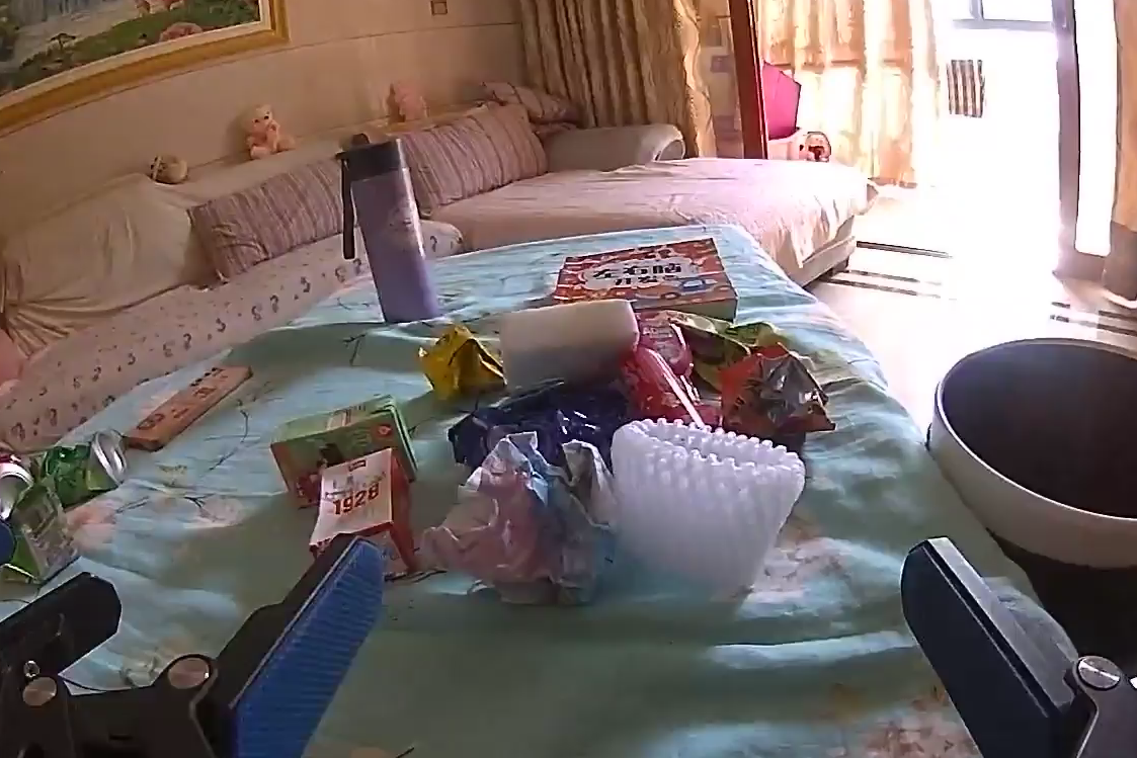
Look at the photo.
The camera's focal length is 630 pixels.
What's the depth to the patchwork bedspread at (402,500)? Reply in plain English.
I'd need a view that shows the patchwork bedspread, and this one doesn't.
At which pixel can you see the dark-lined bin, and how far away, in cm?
(1091,466), 35.2 cm
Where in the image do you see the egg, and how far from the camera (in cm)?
The camera can't see the egg from here.
